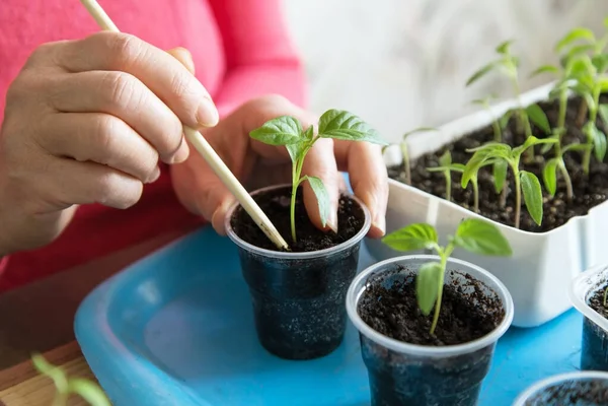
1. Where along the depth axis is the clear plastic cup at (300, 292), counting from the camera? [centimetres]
44.9 cm
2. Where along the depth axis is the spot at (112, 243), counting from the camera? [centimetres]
61.5 cm
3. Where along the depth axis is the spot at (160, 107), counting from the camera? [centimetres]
43.1 cm
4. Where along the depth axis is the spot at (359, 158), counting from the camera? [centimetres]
50.3 cm
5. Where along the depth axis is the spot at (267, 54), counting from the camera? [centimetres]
67.1 cm
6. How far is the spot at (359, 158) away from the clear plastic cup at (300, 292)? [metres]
0.091 m
